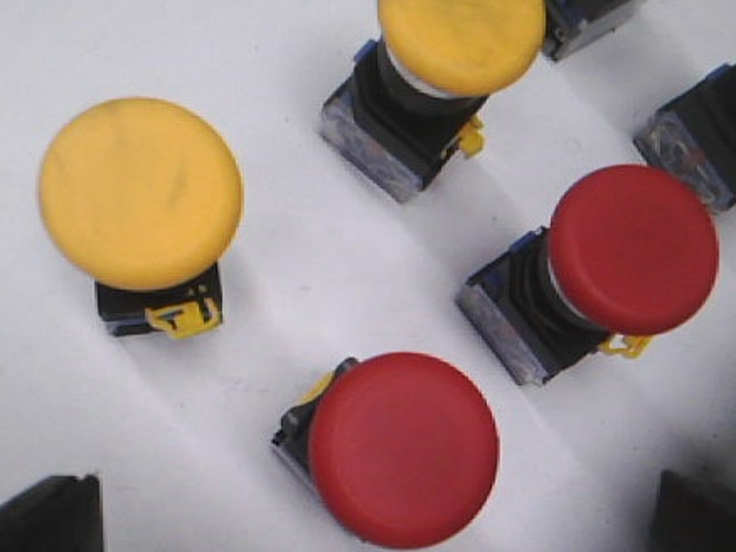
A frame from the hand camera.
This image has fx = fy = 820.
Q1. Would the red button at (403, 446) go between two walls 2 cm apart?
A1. no

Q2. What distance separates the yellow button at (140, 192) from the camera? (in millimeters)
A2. 157 mm

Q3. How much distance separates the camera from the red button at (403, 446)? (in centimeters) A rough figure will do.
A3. 16 cm

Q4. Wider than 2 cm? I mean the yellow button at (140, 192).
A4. yes

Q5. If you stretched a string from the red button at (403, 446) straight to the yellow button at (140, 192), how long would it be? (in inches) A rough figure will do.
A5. 3 in

